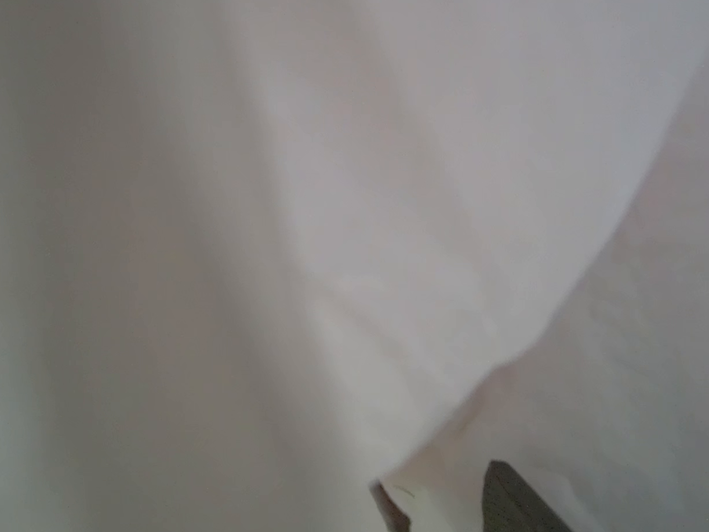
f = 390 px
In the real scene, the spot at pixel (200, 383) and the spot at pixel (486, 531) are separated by 111 mm, point to point.
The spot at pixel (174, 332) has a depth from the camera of 156 mm.
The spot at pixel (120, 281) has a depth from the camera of 156 mm.
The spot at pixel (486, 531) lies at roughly 95 mm from the camera.
